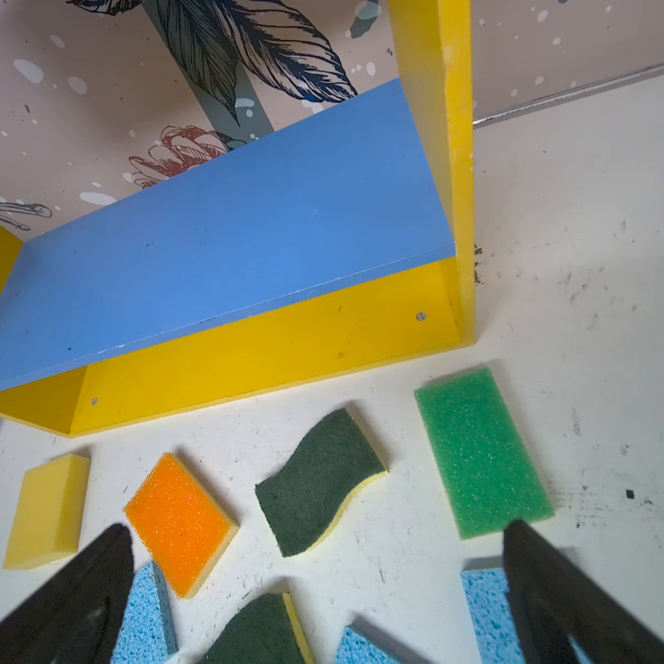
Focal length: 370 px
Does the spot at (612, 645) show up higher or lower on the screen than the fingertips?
Lower
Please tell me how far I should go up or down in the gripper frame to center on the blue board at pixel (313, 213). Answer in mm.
27 millimetres up
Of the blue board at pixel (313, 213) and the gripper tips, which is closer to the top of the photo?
The blue board at pixel (313, 213)
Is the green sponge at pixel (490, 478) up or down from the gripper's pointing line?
Down
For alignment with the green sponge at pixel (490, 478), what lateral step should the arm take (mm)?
135 millimetres to the right
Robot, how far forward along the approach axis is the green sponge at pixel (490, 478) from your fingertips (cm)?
Around 14.4 centimetres
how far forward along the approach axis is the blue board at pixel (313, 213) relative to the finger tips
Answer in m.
Around 0.251 metres
